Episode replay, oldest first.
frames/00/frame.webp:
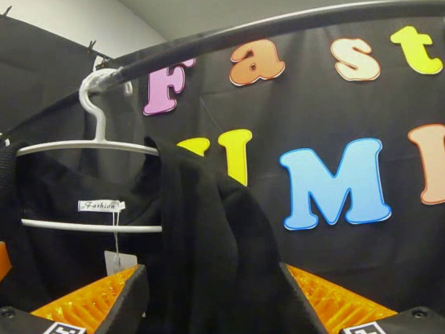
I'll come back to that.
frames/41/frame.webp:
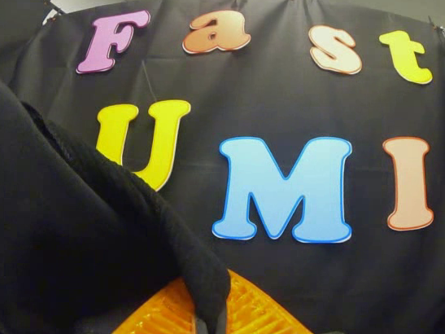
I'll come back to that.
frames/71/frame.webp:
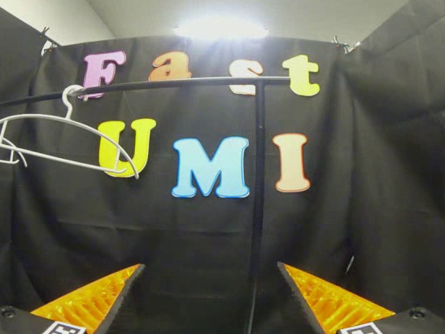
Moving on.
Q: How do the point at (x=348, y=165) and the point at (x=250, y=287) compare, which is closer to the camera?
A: Between the point at (x=348, y=165) and the point at (x=250, y=287), the one that comes first in depth is the point at (x=250, y=287).
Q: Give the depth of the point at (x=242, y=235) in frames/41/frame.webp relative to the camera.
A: The point at (x=242, y=235) in frames/41/frame.webp has a depth from the camera of 606 mm.
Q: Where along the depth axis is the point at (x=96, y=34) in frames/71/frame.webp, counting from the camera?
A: The depth at the point at (x=96, y=34) in frames/71/frame.webp is 2203 mm.
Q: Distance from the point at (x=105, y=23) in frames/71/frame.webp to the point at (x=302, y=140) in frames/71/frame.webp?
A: The direct distance between the point at (x=302, y=140) in frames/71/frame.webp and the point at (x=105, y=23) in frames/71/frame.webp works out to 2613 mm.
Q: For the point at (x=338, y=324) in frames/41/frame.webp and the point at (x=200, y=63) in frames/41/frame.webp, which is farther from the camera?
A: As for the point at (x=338, y=324) in frames/41/frame.webp and the point at (x=200, y=63) in frames/41/frame.webp, the farther away is the point at (x=200, y=63) in frames/41/frame.webp.
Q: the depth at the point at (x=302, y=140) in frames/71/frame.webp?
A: Looking through the camera, the point at (x=302, y=140) in frames/71/frame.webp is about 1139 mm away.
